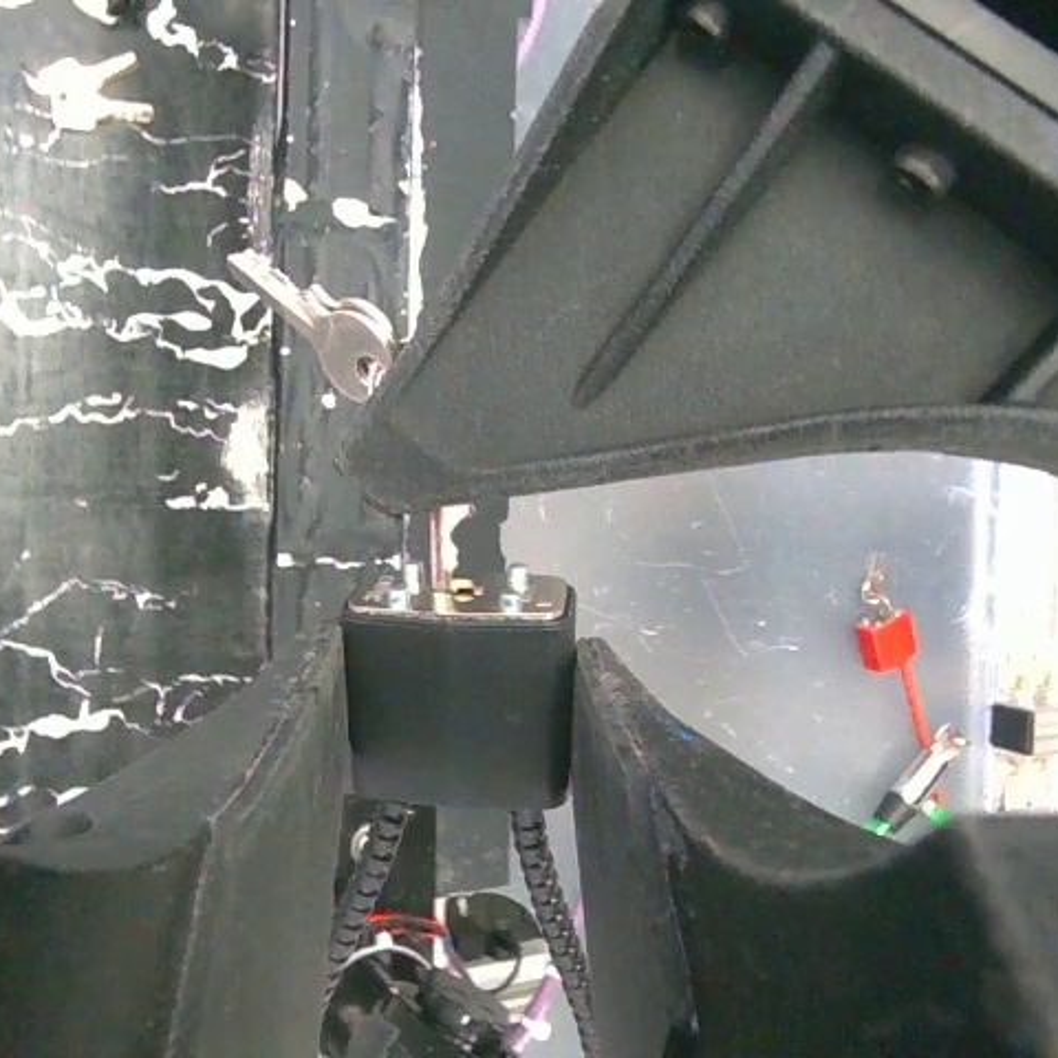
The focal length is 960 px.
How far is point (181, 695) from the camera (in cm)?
42.2
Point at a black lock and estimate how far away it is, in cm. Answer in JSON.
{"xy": [459, 649], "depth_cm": 13.1}
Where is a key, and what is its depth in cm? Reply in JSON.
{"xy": [342, 325], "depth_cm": 13.9}
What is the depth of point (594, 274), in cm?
11.8
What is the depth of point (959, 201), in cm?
10.4
